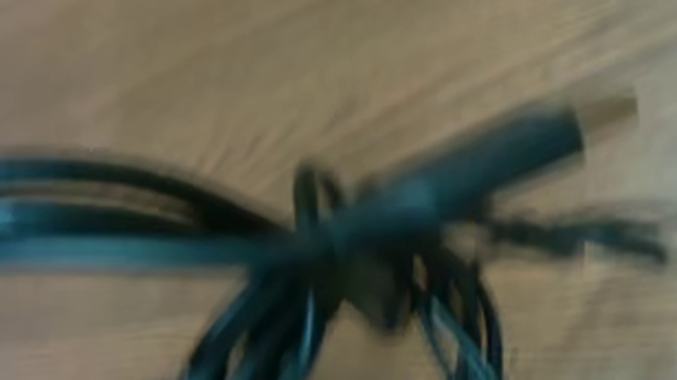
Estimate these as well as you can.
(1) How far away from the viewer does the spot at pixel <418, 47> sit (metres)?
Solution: The camera is separated from the spot at pixel <418, 47> by 0.450 m.
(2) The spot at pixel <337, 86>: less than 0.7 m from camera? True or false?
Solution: true
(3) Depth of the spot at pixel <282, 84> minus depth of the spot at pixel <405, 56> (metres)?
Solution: The depth of the spot at pixel <282, 84> exceeds that of the spot at pixel <405, 56> by 0.072 m.
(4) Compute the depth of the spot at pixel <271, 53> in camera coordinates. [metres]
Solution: From the viewpoint of this photo, the spot at pixel <271, 53> is 0.544 m away.
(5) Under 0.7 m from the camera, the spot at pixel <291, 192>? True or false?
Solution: true
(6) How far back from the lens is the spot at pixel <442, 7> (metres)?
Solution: The range from the camera to the spot at pixel <442, 7> is 0.444 m.
